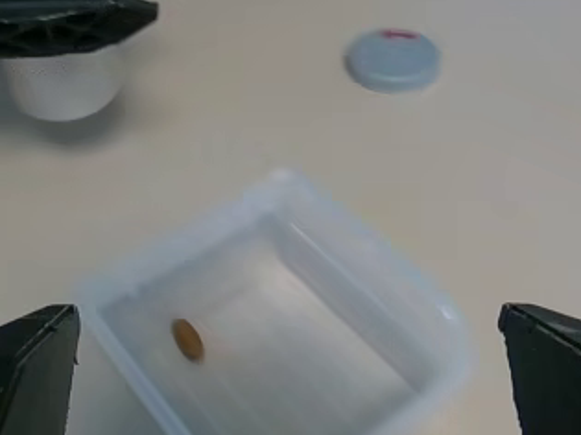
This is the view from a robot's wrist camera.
* **point-to-point distance the round grey cap at pixel x=391, y=63–the point at x=122, y=181:** 15.9 cm
* **range the point at x=524, y=43 to the point at x=406, y=142:** 11.2 cm
* **the point at x=502, y=249 compared to the round grey cap at pixel x=391, y=63, nearer:** the point at x=502, y=249
* **range to the point at x=533, y=371:** 11.2 cm
* **estimated 3D distance, the point at x=502, y=249 to the point at x=556, y=107:** 10.6 cm
* **depth reading for the point at x=524, y=43:** 42.7 cm
* **distance between the point at x=576, y=277 and the point at x=533, y=371:** 20.6 cm
* **more remote of the point at x=576, y=277 and the point at x=406, y=142:** the point at x=406, y=142
